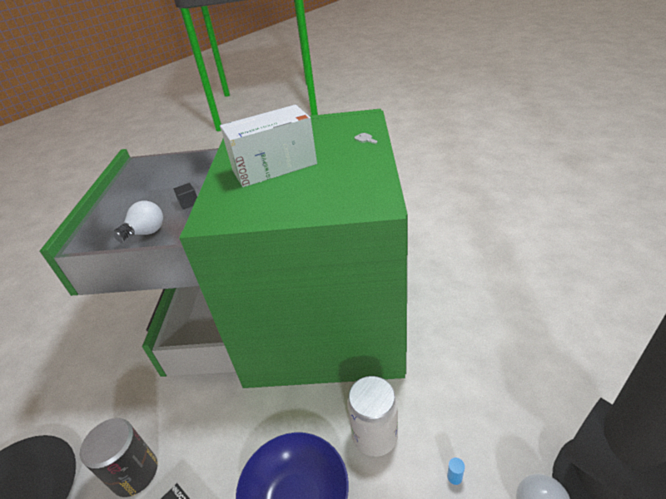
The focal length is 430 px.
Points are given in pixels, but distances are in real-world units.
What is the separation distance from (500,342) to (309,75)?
1.205 m

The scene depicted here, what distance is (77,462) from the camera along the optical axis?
718mm

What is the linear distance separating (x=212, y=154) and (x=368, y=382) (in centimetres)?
52.2

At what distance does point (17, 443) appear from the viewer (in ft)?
2.406

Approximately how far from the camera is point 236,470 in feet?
2.236

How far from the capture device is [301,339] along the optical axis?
705 millimetres

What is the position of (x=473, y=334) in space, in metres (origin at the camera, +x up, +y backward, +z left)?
(-0.164, -0.833, -0.270)

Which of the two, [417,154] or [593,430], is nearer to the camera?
[593,430]

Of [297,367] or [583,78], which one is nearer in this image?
[297,367]

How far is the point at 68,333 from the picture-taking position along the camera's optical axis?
3.109 feet

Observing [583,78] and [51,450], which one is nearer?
[51,450]

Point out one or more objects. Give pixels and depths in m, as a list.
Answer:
- bulb [139, 221]: 0.736 m
- cylinder [455, 471]: 0.611 m
- jar [373, 416]: 0.604 m
- cube [186, 195]: 0.814 m

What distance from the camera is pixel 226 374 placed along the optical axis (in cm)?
82.2

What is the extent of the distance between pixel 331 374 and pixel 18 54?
216.3 cm

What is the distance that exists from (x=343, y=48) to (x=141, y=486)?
2.296m

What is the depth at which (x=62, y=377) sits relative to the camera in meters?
0.857

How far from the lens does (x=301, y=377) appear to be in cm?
77.2

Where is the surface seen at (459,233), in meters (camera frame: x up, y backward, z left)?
(0.040, -1.070, -0.311)
